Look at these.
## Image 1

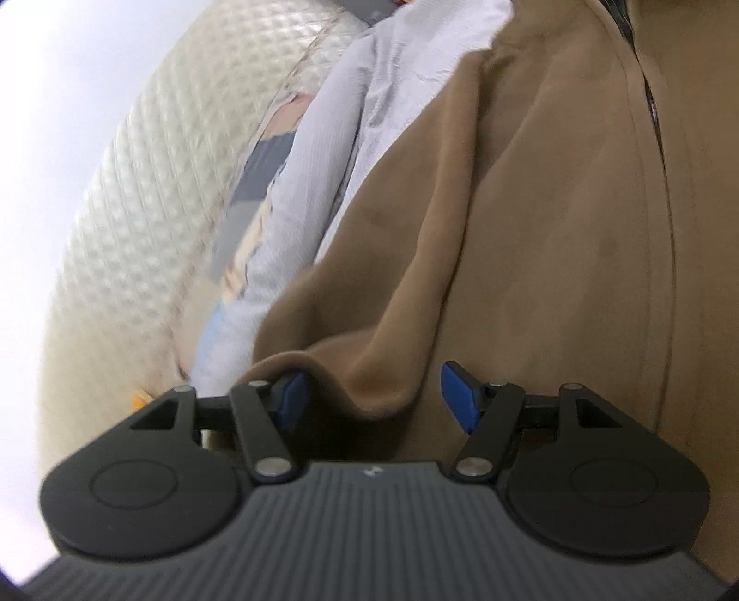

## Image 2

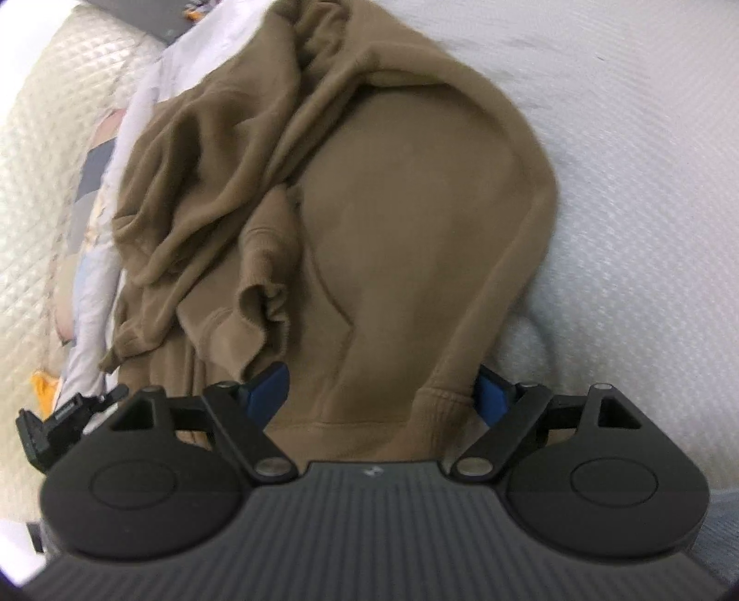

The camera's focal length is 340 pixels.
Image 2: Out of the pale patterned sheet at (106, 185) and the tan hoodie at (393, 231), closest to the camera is the tan hoodie.
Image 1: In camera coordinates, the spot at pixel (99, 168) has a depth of 648 mm.
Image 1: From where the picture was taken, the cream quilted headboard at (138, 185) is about 699 mm away.
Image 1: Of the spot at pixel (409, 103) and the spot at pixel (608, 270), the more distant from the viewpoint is the spot at pixel (409, 103).
